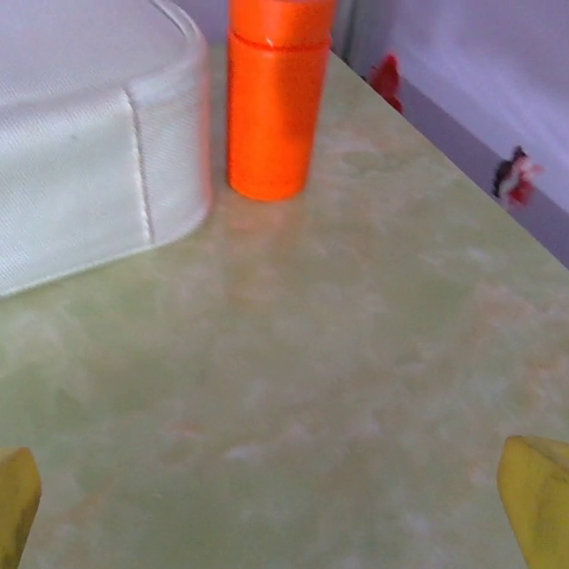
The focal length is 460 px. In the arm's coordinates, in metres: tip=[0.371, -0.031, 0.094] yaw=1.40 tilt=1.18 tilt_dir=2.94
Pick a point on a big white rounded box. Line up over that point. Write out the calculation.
Big white rounded box: pixel (7, 154)
Spot straight below the gripper: (252, 561)
Error right in the image ~ -0.095 m
Error up in the image ~ 0.117 m
Image right, in the arm's axes = (cos(yaw), sin(yaw)) = (cos(1.40), sin(1.40)) = (0.170, 0.985)
Image up, in the arm's axes = (-sin(yaw), cos(yaw)) = (-0.985, 0.170)
Move = error right * image right + error up * image up = -0.095 * (0.170, 0.985) + 0.117 * (-0.985, 0.170) = (-0.131, -0.074) m
Goal = tip + move = (0.371, -0.031) + (-0.131, -0.074) = (0.240, -0.105) m
Distance to move = sqrt((-0.131)**2 + (-0.074)**2) = 0.150 m
Lined up before the move (within 0.02 m)? 0.150 >= 0.02, so no
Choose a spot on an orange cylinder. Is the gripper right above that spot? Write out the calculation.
Orange cylinder: pixel (276, 95)
Spot straight below the gripper: (252, 561)
Error right in the image ~ 0.009 m
Error up in the image ~ 0.184 m
Image right, in the arm's axes = (cos(yaw), sin(yaw)) = (cos(1.40), sin(1.40)) = (0.170, 0.985)
Image up, in the arm's axes = (-sin(yaw), cos(yaw)) = (-0.985, 0.170)
Move = error right * image right + error up * image up = 0.009 * (0.170, 0.985) + 0.184 * (-0.985, 0.170) = (-0.180, 0.040) m
Goal = tip + move = (0.371, -0.031) + (-0.180, 0.040) = (0.191, 0.009) m
Distance to move = sqrt((-0.180)**2 + 0.040**2) = 0.184 m
Lined up (within 0.02 m)? 0.184 >= 0.02, so no
